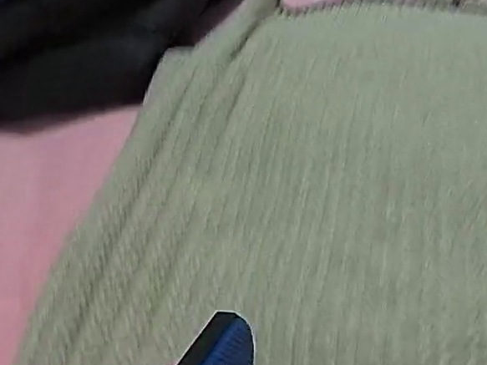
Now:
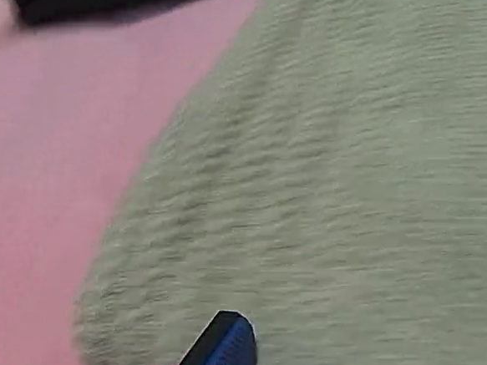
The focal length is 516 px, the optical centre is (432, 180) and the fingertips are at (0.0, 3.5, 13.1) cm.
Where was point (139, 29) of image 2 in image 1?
[41, 140]
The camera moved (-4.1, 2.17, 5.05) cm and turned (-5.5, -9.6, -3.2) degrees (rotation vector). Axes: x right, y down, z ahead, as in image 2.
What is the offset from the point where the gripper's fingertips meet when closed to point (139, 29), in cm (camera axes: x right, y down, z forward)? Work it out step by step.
In image 1: (41, 140)
Lens distortion: too large to triangulate
Depth by eye ≈ 24.2 cm
Right of the camera ≈ -16.1 cm
Down from the camera ≈ -8.3 cm
From the fingertips = (right, down, depth) − fingertips = (-16.1, -8.3, 24.2) − (0.0, 3.5, 13.1) = (-16.1, -11.8, 11.1) cm
Between the fingers? no
